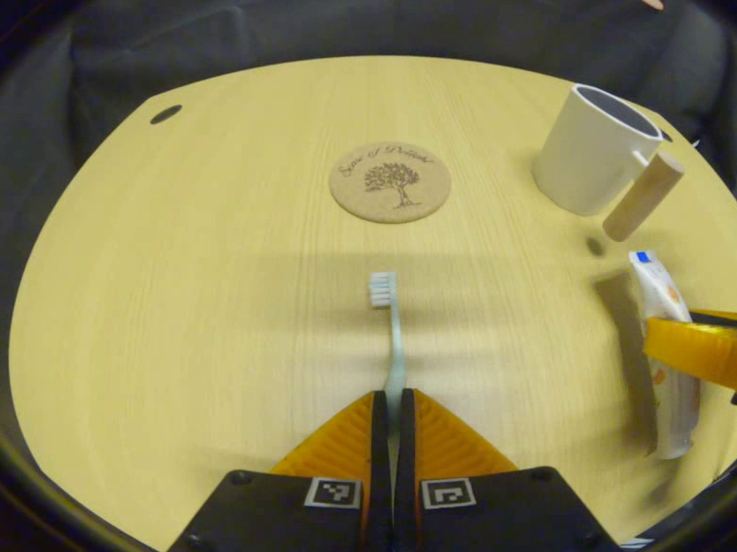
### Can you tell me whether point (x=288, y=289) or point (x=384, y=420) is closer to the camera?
point (x=384, y=420)

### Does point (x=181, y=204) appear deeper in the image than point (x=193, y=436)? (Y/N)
Y

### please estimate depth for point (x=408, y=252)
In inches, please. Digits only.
8.5

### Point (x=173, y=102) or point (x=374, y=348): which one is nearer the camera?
point (x=374, y=348)

